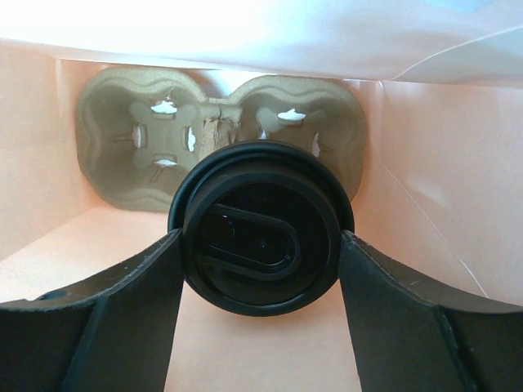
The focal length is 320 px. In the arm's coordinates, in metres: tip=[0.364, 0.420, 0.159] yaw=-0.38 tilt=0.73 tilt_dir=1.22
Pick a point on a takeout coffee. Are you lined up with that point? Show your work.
Takeout coffee: pixel (261, 184)
Spot straight below the gripper: (262, 234)
Offset right in the picture ~ 0.000 m
Offset up in the picture ~ 0.024 m
Picture right, in the arm's axes = (cos(yaw), sin(yaw)) = (cos(-0.38), sin(-0.38)) = (0.929, -0.371)
Picture up, in the arm's axes = (-sin(yaw), cos(yaw)) = (0.371, 0.929)
Move = offset right * picture right + offset up * picture up = 0.000 * (0.929, -0.371) + 0.024 * (0.371, 0.929) = (0.009, 0.022) m
Target = tip + move = (0.364, 0.420) + (0.009, 0.022) = (0.373, 0.442) m
Length of the move = sqrt(0.009**2 + 0.022**2) = 0.024 m
Lined up (within 0.02 m)? 0.024 >= 0.02, so no
